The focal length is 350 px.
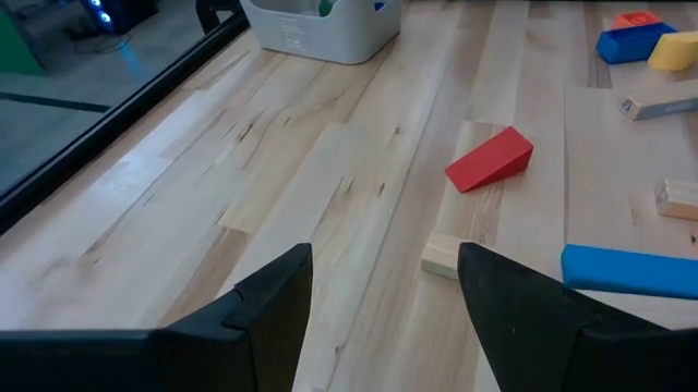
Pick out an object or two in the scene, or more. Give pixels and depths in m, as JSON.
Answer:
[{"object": "red wedge", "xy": [488, 160], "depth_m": 0.282}, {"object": "blue bar", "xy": [626, 271], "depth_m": 0.207}, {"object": "tan bar", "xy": [441, 258], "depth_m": 0.228}]

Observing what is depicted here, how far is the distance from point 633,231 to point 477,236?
0.105 meters

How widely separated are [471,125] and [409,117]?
0.060 meters

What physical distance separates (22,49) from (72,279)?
3193 mm

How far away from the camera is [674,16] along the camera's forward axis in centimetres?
42.1

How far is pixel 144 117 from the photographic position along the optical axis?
413 mm

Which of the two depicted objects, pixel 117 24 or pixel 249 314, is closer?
pixel 249 314

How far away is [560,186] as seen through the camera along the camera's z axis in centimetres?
27.4

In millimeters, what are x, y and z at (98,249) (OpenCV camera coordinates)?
(-208, 42, 286)

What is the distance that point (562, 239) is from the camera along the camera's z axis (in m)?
0.244

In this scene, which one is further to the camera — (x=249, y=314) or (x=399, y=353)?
(x=399, y=353)

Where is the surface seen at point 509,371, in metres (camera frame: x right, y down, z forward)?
(0.035, 0.039, 0.078)

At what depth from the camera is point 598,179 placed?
0.274m

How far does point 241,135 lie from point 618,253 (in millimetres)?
333

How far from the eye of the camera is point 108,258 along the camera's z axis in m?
0.279

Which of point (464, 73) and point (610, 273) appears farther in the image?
point (464, 73)

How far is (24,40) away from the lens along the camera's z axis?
2.411 m

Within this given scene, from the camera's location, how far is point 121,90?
7.247ft
